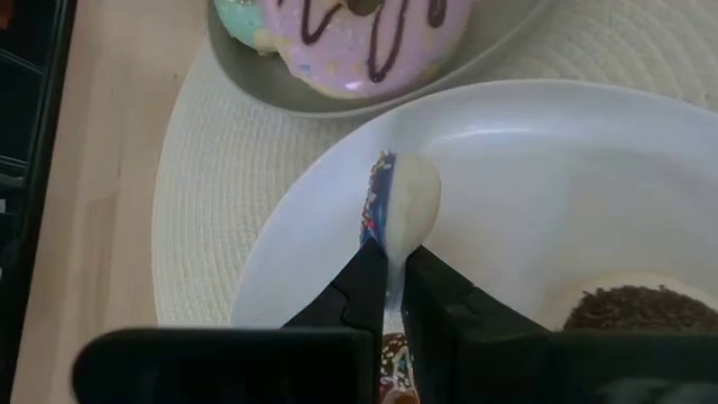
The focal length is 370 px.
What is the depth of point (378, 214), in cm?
9.9
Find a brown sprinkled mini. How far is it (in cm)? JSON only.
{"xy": [629, 309], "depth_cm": 9.5}
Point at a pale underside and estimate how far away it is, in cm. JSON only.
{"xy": [405, 230], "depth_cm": 9.5}
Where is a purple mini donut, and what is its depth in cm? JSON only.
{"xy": [390, 202], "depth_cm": 9.7}
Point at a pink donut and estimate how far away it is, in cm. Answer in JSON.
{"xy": [359, 35], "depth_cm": 13.5}
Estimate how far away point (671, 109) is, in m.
0.10
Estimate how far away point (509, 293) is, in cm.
12.3
